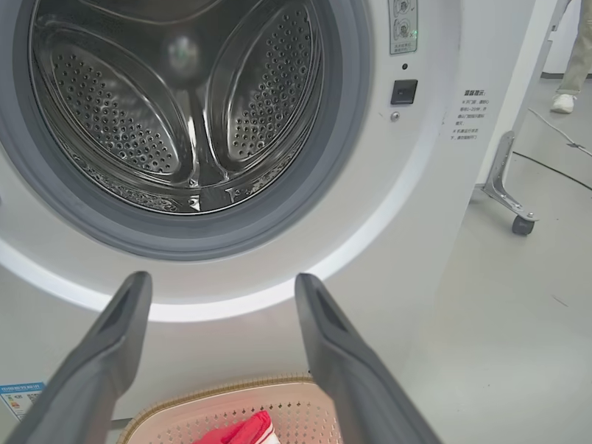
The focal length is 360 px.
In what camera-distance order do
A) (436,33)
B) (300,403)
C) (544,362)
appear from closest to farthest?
(436,33)
(300,403)
(544,362)

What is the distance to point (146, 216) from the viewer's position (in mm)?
364

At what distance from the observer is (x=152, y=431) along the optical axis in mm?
375

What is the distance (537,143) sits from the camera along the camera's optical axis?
1.500 meters

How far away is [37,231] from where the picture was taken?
0.994ft

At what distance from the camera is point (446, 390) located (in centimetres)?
59.8

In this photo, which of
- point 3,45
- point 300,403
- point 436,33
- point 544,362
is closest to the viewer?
point 3,45

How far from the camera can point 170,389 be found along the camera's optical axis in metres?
0.453

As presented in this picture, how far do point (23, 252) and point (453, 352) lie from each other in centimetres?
66.3

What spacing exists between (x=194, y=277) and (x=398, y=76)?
0.902 feet

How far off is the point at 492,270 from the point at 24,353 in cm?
88.2

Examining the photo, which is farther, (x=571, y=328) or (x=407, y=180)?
(x=571, y=328)

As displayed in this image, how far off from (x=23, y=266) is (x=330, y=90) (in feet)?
1.088

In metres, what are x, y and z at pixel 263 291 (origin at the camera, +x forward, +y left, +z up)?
(0.411, 0.038, -0.080)

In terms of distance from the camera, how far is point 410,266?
0.430 m

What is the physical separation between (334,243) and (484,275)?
1.869 ft

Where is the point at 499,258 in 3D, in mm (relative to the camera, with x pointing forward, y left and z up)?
(896, -450, -83)

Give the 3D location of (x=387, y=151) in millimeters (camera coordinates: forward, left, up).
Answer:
(357, -83, 66)

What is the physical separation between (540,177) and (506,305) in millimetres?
648

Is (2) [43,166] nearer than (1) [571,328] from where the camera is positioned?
Yes

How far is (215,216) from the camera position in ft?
1.250

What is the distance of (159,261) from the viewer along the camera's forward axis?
1.191ft
